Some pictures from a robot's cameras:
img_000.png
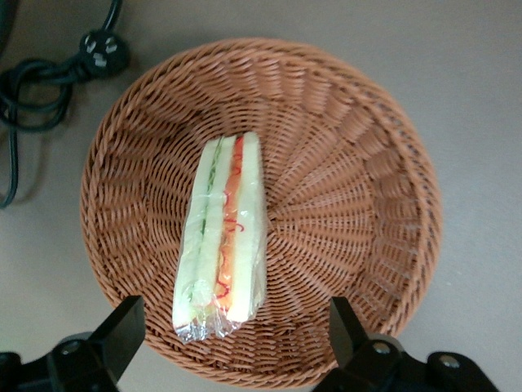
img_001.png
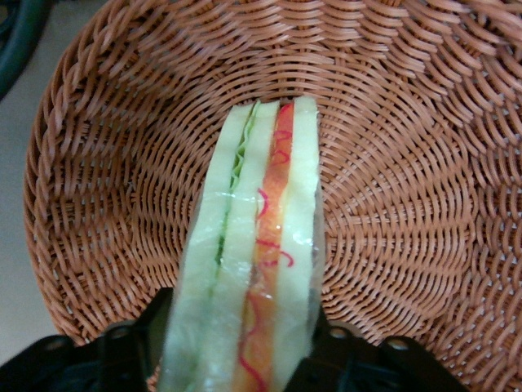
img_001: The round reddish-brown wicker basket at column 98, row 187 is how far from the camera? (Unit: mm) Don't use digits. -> one hundred ninety-four millimetres
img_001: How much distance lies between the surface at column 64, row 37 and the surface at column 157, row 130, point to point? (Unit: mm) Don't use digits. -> eighty-seven millimetres
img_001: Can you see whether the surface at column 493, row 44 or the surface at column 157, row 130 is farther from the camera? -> the surface at column 157, row 130
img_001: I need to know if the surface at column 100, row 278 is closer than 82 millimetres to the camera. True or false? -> false
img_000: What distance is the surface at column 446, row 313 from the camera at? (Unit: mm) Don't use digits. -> three hundred five millimetres
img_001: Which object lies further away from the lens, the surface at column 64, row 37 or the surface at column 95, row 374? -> the surface at column 64, row 37
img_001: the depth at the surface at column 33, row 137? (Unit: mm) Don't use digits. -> one hundred sixty-two millimetres
